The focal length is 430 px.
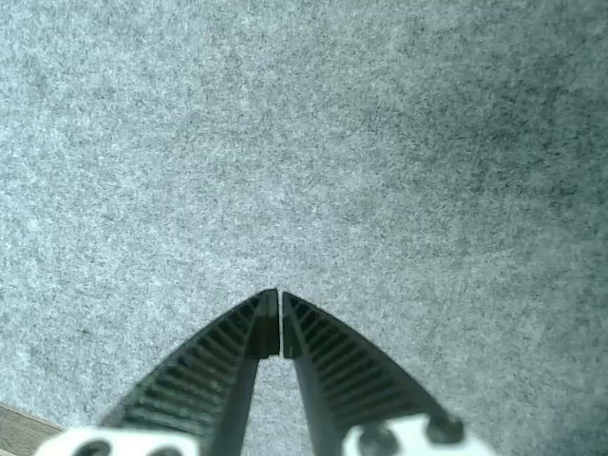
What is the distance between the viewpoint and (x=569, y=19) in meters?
0.212

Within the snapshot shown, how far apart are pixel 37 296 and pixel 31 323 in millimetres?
20

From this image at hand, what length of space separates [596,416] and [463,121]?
0.587 ft

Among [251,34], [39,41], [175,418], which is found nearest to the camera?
[175,418]

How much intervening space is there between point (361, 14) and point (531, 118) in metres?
0.104

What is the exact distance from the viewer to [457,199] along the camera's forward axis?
23.5 centimetres

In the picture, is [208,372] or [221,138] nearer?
[208,372]

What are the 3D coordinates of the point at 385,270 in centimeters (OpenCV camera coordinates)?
(4.8, 2.4, 24.7)

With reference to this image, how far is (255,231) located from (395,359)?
0.113m

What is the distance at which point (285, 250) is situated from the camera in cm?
25.7

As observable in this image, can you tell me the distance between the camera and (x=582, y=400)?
0.775ft

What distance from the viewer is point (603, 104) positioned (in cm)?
21.5

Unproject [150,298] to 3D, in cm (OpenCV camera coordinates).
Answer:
(-9.8, 4.5, 27.9)

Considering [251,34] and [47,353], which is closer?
[251,34]

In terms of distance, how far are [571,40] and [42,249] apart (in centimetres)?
33.5

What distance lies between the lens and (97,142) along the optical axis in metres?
0.270

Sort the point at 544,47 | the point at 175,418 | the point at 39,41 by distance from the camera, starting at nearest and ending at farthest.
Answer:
the point at 175,418
the point at 544,47
the point at 39,41

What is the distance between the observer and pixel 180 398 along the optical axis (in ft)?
0.293

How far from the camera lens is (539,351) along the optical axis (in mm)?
237

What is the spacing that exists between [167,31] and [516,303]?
0.823ft

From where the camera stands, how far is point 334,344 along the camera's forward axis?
0.109 meters

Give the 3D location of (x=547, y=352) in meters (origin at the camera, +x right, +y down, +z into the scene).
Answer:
(0.135, 0.068, 0.236)

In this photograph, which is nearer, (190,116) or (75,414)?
(190,116)
